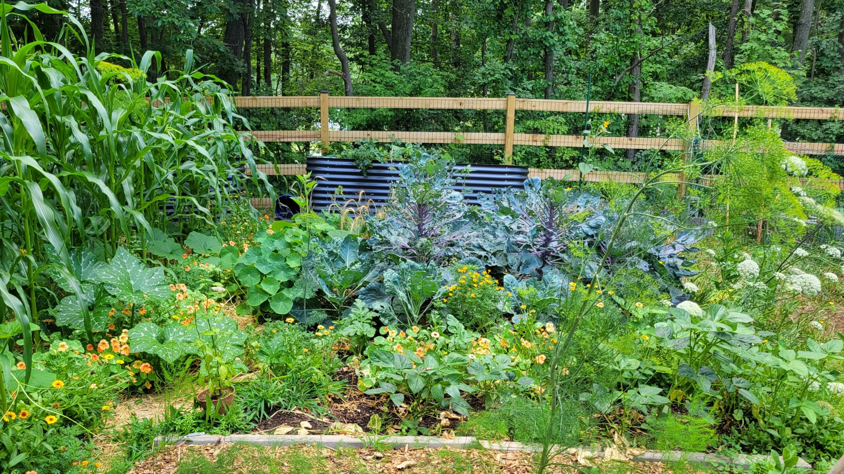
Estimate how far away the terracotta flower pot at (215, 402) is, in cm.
208.0
